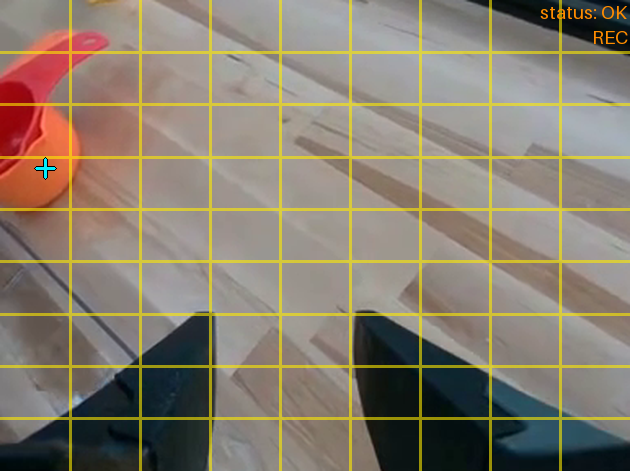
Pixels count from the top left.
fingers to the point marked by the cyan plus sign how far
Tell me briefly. About 29.8 cm.
